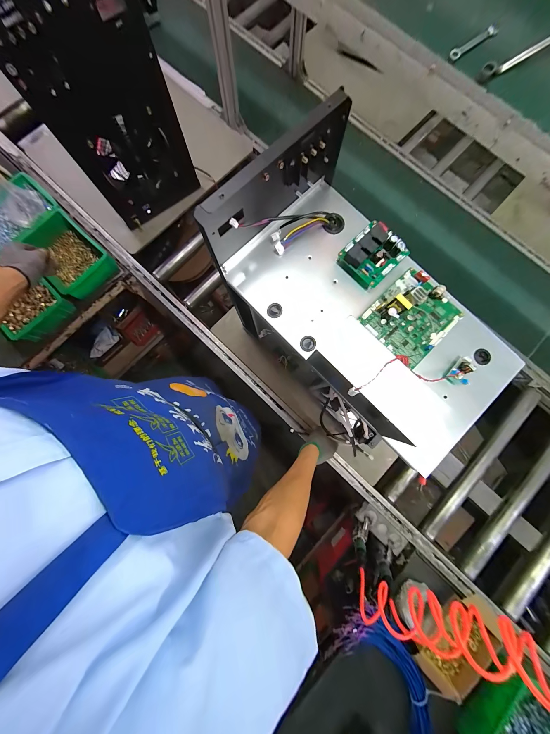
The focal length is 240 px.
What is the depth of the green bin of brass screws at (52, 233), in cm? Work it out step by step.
Edges: (37, 220), (98, 290)
Physical size ≈ 29.2 cm
Size in pixels = √((98 − 37)² + (290 − 220)²) = 93 px
Depth = focal length × physical size ÷ size in pixels = 240 × 29.2 ÷ 93 = 75.4 cm
